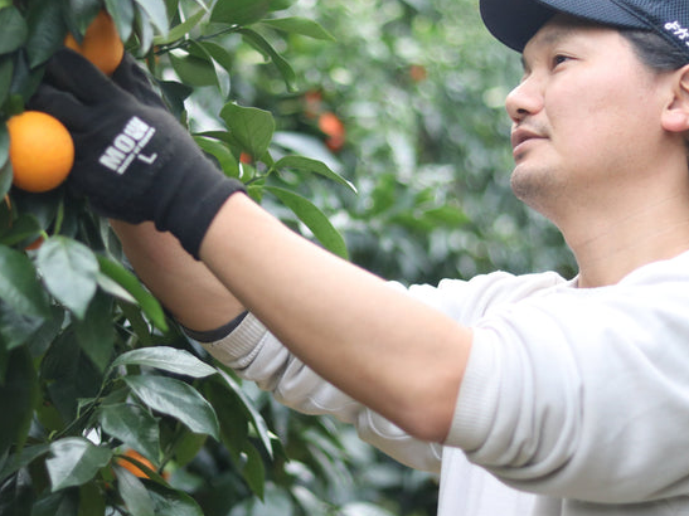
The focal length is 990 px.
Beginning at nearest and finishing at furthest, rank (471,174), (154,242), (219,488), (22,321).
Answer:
(22,321) < (154,242) < (219,488) < (471,174)

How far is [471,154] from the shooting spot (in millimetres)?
4350

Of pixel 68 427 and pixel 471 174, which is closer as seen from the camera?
pixel 68 427

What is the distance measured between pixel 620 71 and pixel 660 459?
0.51 m

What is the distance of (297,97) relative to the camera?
9.72ft

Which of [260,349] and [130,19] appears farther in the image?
[260,349]

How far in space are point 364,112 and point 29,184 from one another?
7.73 feet

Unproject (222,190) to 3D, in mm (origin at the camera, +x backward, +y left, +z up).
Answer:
(-951, 118, 65)

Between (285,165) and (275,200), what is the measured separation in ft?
2.94

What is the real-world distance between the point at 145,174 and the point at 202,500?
4.63 ft

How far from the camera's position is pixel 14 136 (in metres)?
0.83

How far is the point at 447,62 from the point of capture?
4.29m

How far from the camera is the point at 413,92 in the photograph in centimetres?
405

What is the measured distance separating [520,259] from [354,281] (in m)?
3.20

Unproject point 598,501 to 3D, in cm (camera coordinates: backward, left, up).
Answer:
(-107, -27, -26)

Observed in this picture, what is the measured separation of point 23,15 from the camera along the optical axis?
868 mm

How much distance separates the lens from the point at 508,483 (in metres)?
1.04

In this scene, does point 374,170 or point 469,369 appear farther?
point 374,170

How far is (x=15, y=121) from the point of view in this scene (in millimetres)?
841

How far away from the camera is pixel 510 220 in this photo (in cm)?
436

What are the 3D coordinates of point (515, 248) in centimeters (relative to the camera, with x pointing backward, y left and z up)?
(-405, -69, 4)

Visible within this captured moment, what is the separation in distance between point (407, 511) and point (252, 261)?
2.69 metres

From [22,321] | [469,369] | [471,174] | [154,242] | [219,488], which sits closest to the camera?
[22,321]
